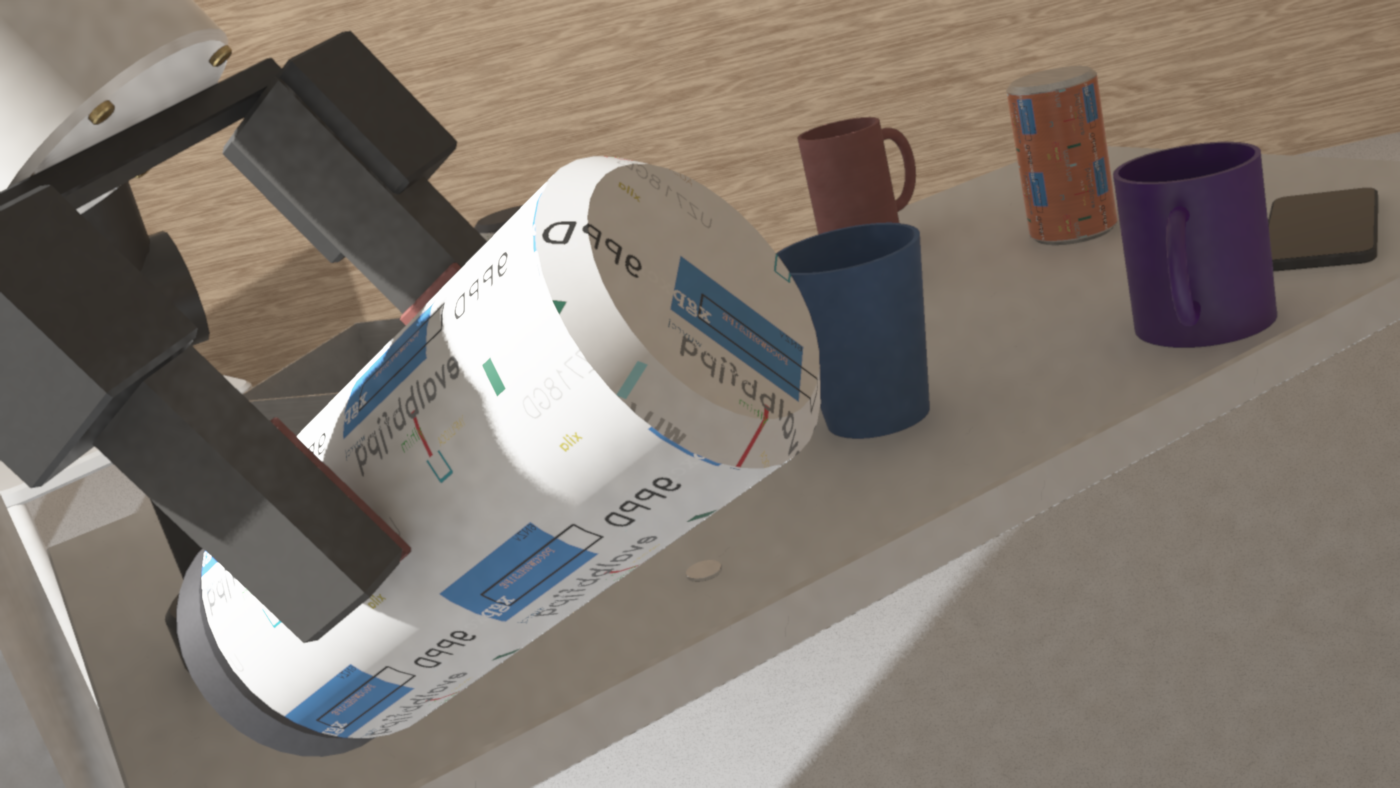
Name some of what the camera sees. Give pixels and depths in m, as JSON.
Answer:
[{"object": "cup", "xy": [866, 325], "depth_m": 0.771}, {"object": "can", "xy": [1062, 155], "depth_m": 1.024}]

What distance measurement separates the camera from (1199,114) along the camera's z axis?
12.146 feet

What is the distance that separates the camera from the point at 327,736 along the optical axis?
30.0cm

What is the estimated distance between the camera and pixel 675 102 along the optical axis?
3737mm

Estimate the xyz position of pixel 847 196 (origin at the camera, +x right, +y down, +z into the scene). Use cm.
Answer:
(11.8, -15.8, 112.1)

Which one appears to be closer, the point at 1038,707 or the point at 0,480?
the point at 1038,707

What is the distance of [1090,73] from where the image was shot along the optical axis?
1018mm

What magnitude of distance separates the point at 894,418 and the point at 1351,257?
32.1cm

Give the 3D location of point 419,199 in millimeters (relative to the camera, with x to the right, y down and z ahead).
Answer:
(-60, -42, 301)

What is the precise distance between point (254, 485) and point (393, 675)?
5.9 cm

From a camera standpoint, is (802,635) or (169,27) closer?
(169,27)

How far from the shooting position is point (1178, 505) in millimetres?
2143

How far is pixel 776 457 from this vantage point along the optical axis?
236mm

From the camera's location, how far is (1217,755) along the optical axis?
1.59 m

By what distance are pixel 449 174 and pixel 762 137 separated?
86.1 cm

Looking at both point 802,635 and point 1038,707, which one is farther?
point 1038,707

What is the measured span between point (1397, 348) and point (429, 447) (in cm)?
257.7

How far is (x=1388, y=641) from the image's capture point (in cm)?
171.1
